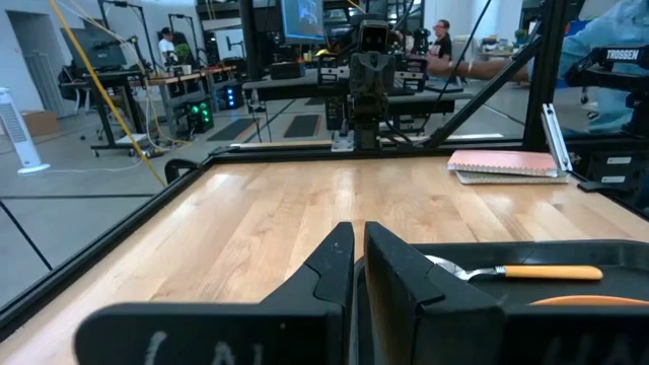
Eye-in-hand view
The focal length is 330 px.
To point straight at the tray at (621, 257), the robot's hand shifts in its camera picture down.
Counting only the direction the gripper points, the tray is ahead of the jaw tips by 210 mm.
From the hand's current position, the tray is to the right.
